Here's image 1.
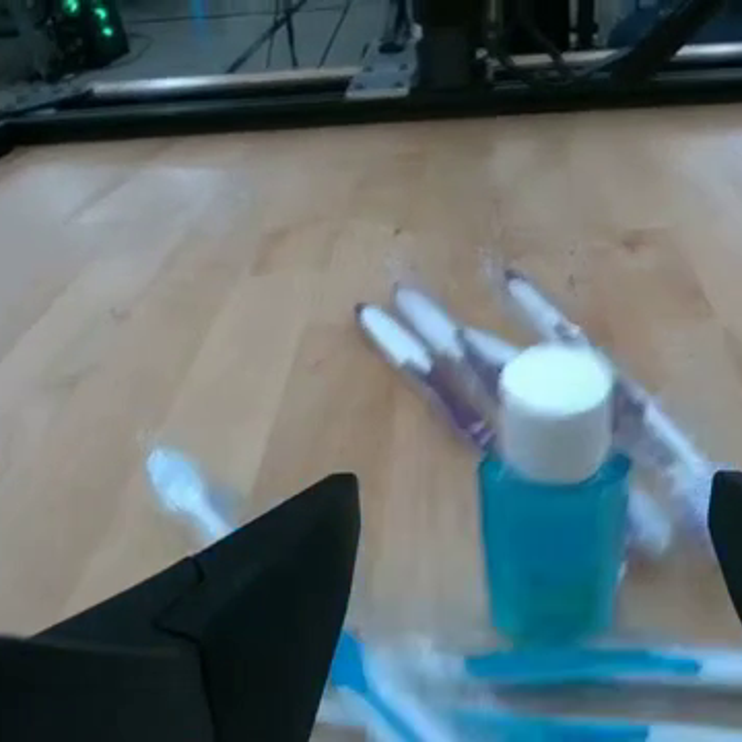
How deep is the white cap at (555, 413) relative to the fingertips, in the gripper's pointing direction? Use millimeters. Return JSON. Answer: {"estimate_mm": 22}
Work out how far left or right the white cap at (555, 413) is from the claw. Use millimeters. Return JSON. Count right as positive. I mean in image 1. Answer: {"right_mm": 6}
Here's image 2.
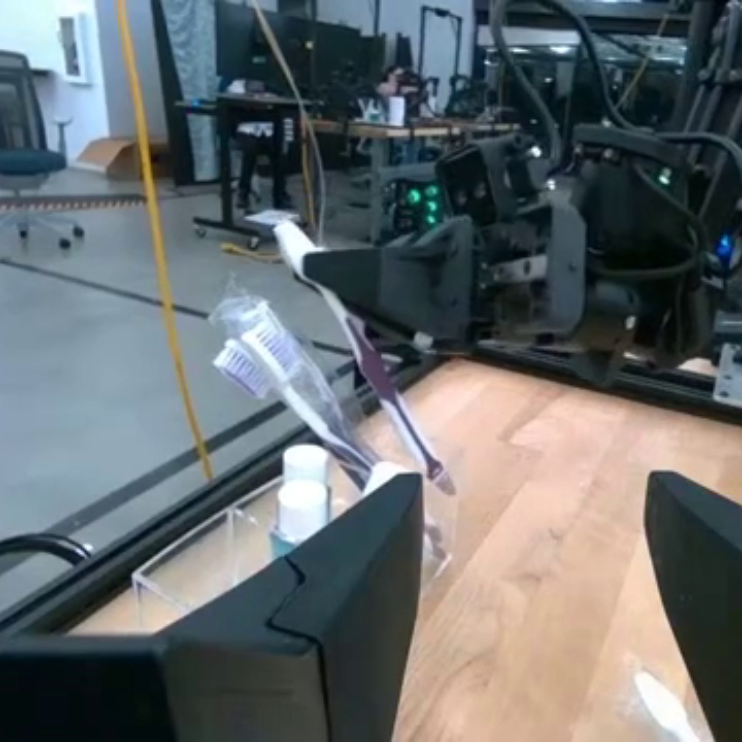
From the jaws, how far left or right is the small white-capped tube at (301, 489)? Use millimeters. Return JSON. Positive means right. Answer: {"right_mm": -89}
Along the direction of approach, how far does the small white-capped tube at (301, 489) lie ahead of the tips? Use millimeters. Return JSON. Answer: {"estimate_mm": 178}
